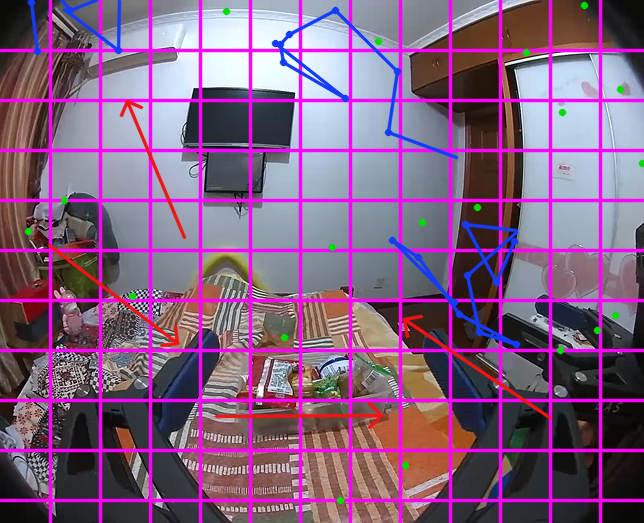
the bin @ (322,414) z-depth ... 0.34 m
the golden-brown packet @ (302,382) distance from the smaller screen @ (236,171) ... 1.44 m
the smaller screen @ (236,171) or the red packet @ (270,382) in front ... the red packet
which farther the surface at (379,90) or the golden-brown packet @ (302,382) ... the surface at (379,90)
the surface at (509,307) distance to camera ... 1.12 m
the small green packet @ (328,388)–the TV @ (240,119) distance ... 1.63 m
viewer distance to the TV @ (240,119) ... 1.38 m
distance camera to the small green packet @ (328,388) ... 0.36 m
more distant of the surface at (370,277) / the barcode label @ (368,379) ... the surface at (370,277)
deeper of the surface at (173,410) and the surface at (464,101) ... the surface at (464,101)
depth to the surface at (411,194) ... 2.03 m
